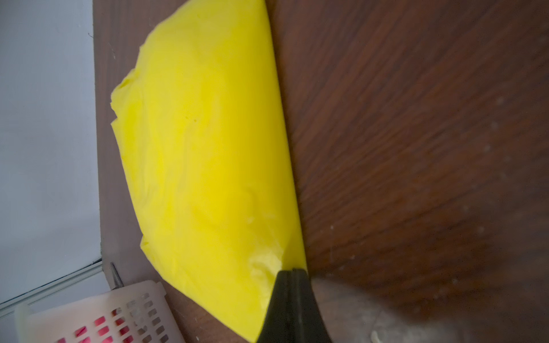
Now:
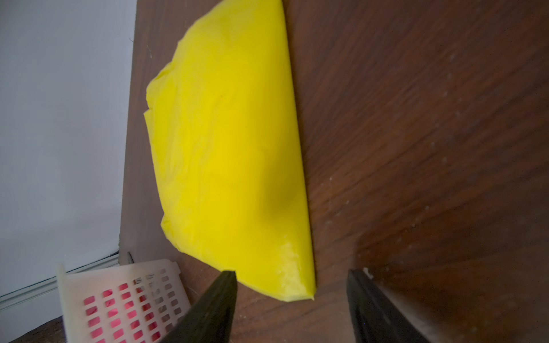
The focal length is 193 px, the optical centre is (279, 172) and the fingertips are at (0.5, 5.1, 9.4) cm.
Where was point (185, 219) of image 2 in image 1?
[165, 248]
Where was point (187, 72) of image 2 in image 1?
[153, 85]
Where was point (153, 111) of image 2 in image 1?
[120, 122]
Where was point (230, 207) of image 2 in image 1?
[213, 250]
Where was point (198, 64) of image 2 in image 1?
[163, 79]
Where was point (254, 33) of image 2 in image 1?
[232, 46]
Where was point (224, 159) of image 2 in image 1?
[202, 196]
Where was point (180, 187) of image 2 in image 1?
[157, 213]
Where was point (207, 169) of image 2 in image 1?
[183, 203]
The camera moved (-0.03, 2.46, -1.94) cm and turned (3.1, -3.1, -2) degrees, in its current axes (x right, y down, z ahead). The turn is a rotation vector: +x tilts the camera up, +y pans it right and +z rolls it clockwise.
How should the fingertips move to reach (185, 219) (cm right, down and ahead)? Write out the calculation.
Same point in image 1: (165, 248)
Lens distortion: small
Without the rotation = (165, 248) rotated by (-3.1, 3.1, 2) degrees = (174, 254)
Parallax in y = 254 - 219 = 35 px
Pixels from centre = 254 - 172 = 82 px
Depth = (focal length · move down - pixels from centre · move ahead) / parallax = (193 · 2.46 - 82 · (-1.94)) / 35 = (474.78 - (-159.08)) / 35 = 633.86 / 35 = 18.1 cm
Right of the camera ≈ -8.9 cm
Down from the camera ≈ 4.1 cm
From the fingertips = (right, down, depth) - fingertips = (-8.9, 4.1, 18.1) - (0.5, 5.1, 9.4) = (-9.4, -1.0, 8.7) cm
Between the fingers? no
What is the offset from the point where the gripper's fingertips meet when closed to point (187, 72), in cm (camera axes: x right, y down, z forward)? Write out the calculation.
Same point in image 1: (153, 85)
Lens distortion: small, but non-square pixels can throw off triangulation
Estimated depth ≈ 14.0 cm
Right of the camera ≈ -6.7 cm
Down from the camera ≈ -6.8 cm
From the fingertips = (right, down, depth) - fingertips = (-6.7, -6.8, 14.0) - (0.5, 5.1, 9.4) = (-7.2, -11.9, 4.6) cm
Between the fingers? no
